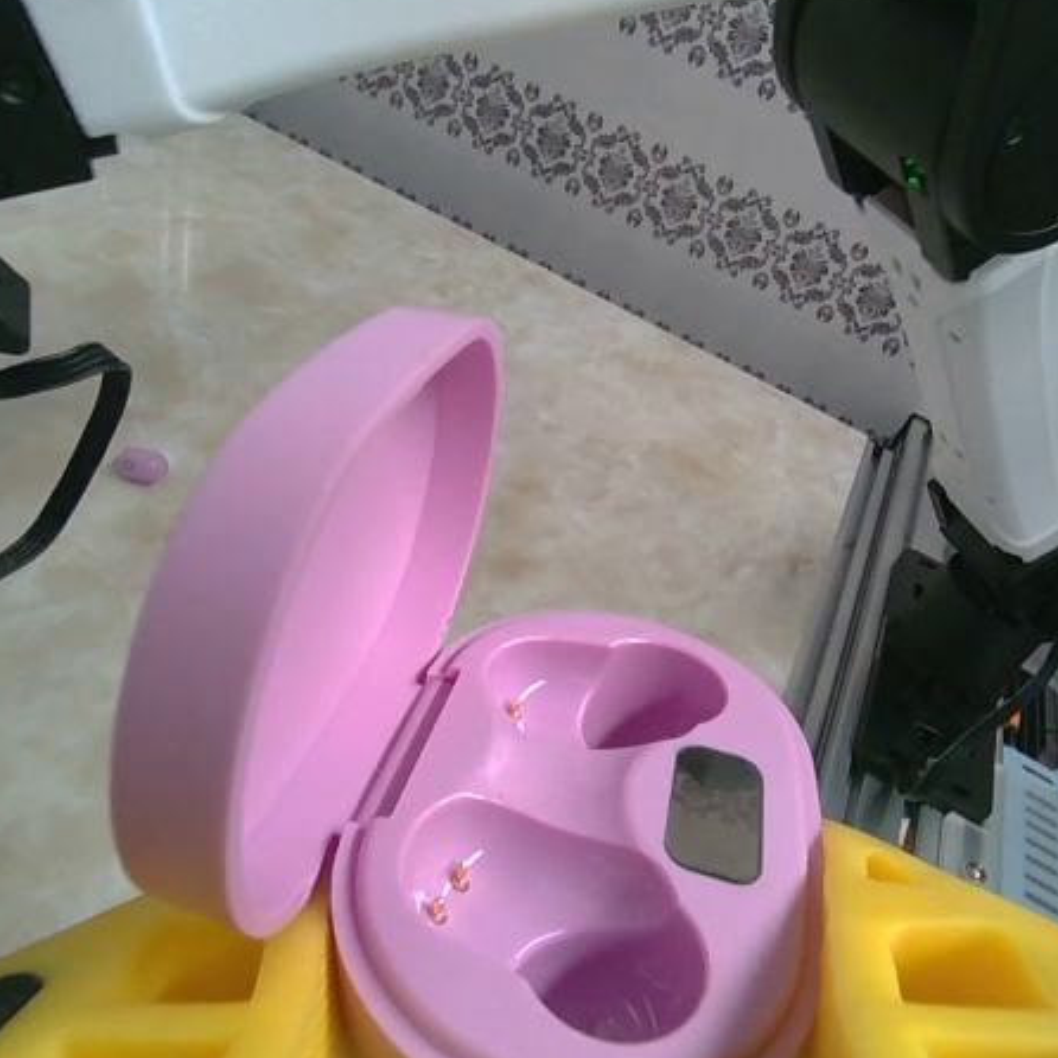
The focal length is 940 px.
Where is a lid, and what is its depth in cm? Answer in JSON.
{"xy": [278, 729], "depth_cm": 7.2}
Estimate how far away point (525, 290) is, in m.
0.717
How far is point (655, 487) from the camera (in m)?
0.574
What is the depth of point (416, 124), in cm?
82.2
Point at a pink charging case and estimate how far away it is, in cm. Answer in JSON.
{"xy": [556, 819], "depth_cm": 7.8}
